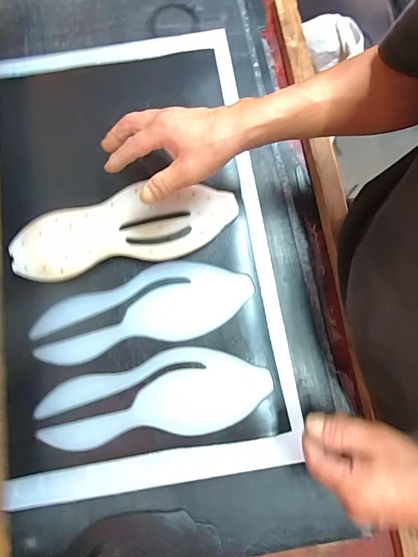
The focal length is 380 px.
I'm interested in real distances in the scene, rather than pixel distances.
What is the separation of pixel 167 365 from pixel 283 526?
0.230 m

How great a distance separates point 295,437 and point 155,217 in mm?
313

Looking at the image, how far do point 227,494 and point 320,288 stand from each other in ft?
0.912

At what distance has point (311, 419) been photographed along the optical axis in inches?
15.13

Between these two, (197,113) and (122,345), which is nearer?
(197,113)

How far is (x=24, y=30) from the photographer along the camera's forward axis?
0.588 metres

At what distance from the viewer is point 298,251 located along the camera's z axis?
1.705 feet

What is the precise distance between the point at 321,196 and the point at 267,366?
0.817ft

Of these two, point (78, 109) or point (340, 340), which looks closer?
point (340, 340)

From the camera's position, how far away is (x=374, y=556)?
1.504 ft

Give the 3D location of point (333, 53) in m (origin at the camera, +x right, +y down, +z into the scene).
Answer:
(0.343, -0.624, 1.010)

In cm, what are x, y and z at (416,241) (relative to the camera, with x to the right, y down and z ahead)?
(15.8, -3.0, 28.9)

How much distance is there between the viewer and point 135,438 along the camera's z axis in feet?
1.493

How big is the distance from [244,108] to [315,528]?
479 mm

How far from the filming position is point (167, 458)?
17.69 inches

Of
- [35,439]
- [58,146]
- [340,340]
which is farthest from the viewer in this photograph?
[58,146]

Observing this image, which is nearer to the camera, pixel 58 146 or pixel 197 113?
pixel 197 113

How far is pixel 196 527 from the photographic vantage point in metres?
0.463

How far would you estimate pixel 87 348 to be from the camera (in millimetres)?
473

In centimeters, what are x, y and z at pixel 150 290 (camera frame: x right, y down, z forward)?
(-7.3, 1.3, 48.3)

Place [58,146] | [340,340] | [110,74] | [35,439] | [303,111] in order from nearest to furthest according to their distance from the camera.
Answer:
[303,111], [35,439], [340,340], [110,74], [58,146]

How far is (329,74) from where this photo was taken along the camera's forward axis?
367 mm

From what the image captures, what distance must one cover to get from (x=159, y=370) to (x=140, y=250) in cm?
14.6
